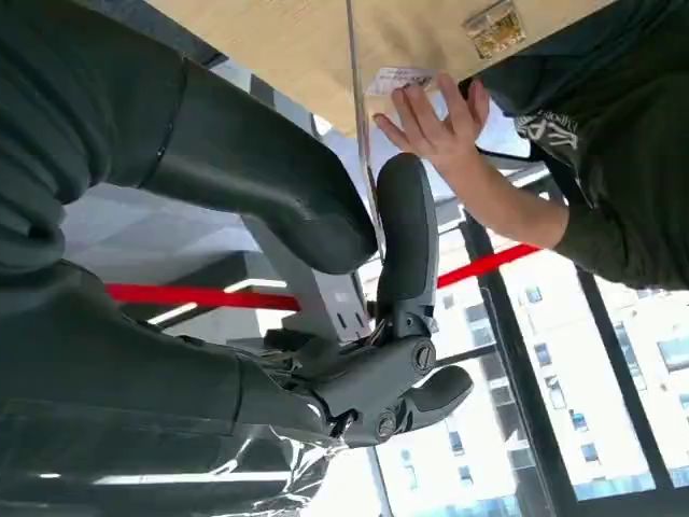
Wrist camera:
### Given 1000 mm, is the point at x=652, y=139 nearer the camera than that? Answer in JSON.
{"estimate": true}

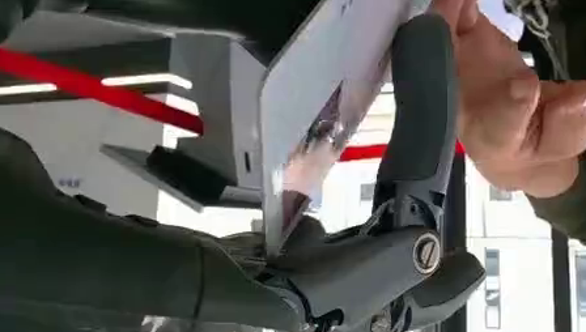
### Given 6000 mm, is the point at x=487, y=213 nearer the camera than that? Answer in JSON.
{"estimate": true}

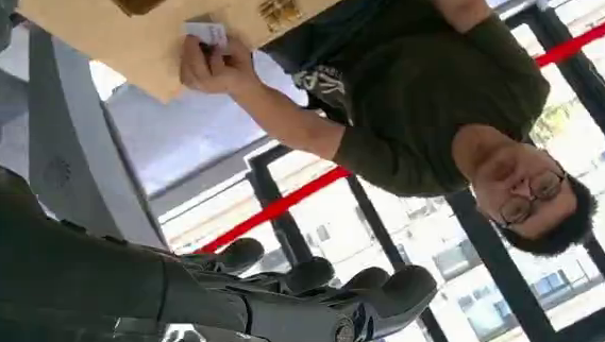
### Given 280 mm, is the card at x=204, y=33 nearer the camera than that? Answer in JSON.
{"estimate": false}

